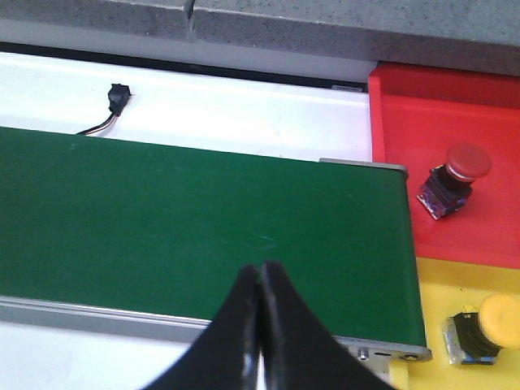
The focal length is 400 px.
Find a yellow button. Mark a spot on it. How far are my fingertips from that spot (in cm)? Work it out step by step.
Where the fingertips would meet: at (264, 294), depth ≈ 11.7 cm
Yellow button: at (486, 324), depth ≈ 27.2 cm
Forward = object depth - fingertip depth = 27.2 - 11.7 = 15.5 cm
Right of the fingertips ≈ 15.1 cm
Down from the fingertips ≈ 6.2 cm
Straight-line distance = √(forward² + right² + down²) = √(15.5² + 15.1² + 6.2²) = 22.5 cm
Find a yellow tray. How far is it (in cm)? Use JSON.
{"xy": [454, 288], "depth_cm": 35.3}
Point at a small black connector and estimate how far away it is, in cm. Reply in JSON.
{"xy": [119, 96], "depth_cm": 45.8}
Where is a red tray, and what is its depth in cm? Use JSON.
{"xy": [439, 114], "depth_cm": 47.8}
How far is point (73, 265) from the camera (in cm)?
28.9
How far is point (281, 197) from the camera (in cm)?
32.5
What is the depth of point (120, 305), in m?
0.274
